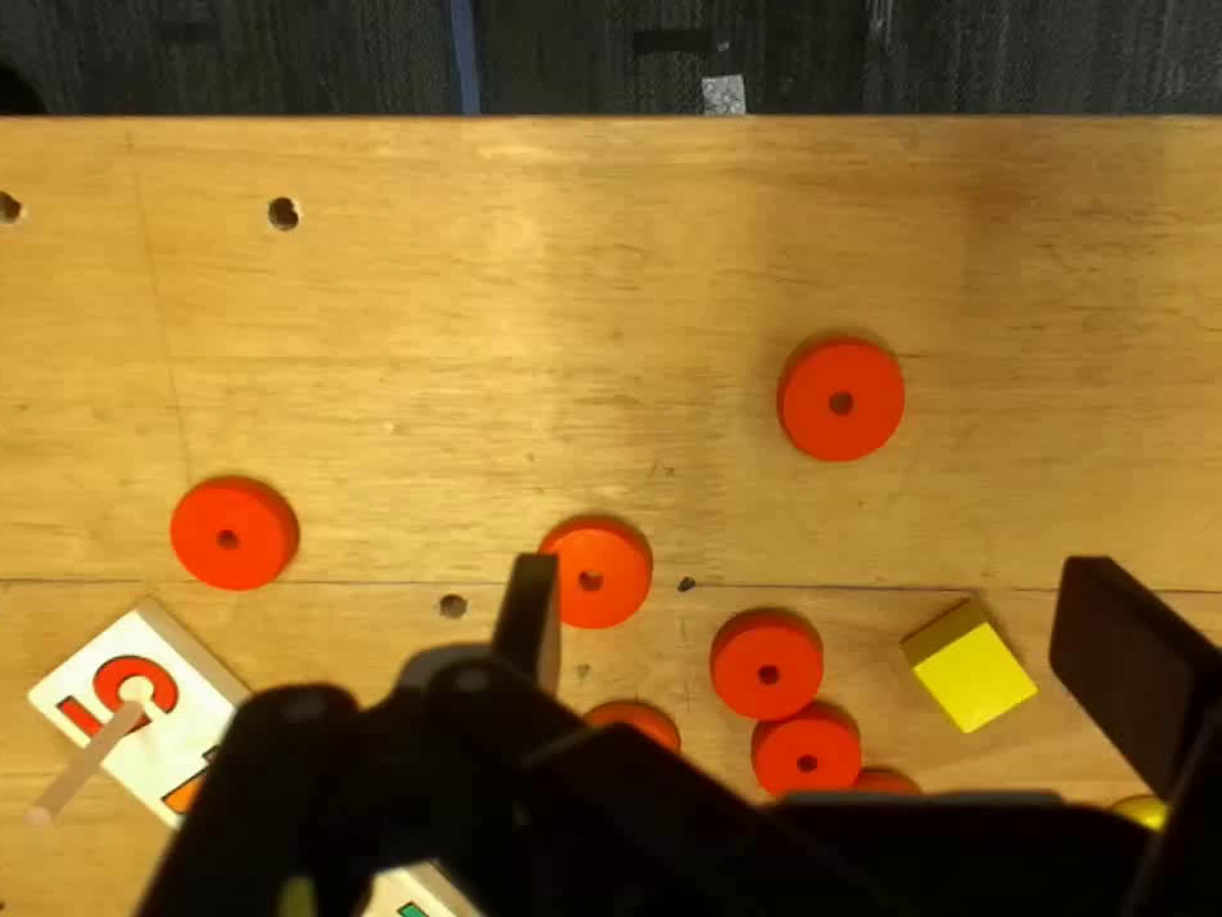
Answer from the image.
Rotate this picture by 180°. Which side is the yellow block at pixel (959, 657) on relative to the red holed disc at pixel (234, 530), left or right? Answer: left
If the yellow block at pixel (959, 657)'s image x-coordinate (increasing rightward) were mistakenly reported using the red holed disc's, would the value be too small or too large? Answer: too small
